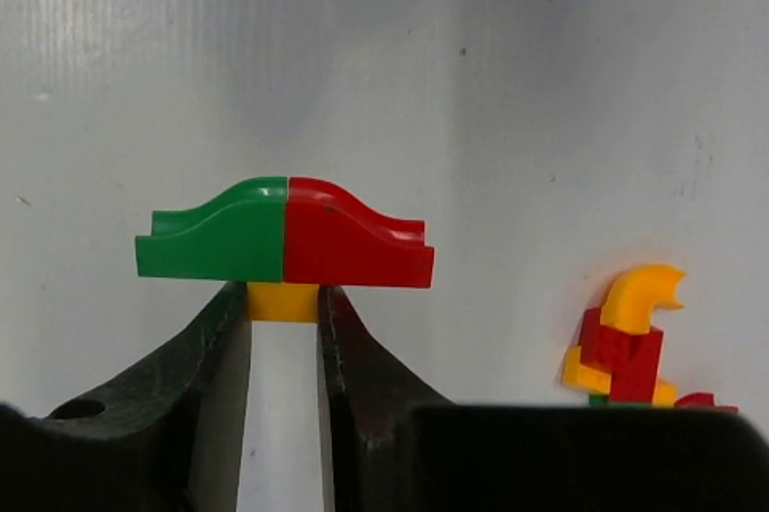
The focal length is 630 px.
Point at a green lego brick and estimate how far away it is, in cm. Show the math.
Pixel: (227, 240)
Edge pixels: (152, 225), (283, 230)
Apparent size = sqrt((283 - 152)**2 + (230 - 225)**2) = 131 px
Actual size ~ 3.0 cm
Distance = focal length * actual size / apparent size = 630 * 3.0 / 131 = 14.4 cm
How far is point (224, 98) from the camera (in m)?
0.239
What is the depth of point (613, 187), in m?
0.260
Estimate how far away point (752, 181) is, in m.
0.266
